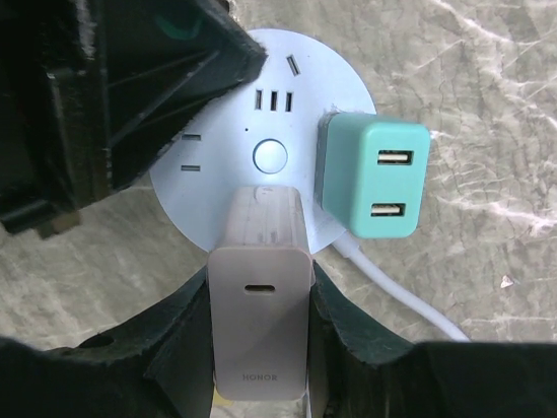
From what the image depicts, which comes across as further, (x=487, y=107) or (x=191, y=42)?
(x=487, y=107)

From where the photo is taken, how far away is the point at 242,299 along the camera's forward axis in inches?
4.40

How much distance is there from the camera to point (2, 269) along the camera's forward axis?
18.9 cm

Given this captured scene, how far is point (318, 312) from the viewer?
0.09 meters

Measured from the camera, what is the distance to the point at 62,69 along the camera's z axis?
0.233 feet

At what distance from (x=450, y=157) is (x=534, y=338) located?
0.15 metres

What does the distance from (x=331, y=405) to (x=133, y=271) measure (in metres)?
0.16

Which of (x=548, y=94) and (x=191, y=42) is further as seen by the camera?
(x=548, y=94)

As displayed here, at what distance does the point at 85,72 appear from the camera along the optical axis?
0.07 metres

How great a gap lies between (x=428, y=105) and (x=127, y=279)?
17.9 centimetres

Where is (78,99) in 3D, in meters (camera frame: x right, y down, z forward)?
(-0.039, -0.021, 0.078)

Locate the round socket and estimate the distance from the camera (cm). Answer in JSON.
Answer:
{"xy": [234, 130], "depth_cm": 16.1}

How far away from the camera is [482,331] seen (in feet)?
0.84

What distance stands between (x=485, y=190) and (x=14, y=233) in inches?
8.94

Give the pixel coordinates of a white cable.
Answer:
(392, 292)

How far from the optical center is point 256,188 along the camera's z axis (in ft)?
0.53

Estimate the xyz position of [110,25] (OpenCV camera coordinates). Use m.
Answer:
(-0.037, -0.040, 0.087)

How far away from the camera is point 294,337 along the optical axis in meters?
0.12

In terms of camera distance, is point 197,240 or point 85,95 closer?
point 85,95

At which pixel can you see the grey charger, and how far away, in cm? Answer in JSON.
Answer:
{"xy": [259, 282], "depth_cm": 11.0}
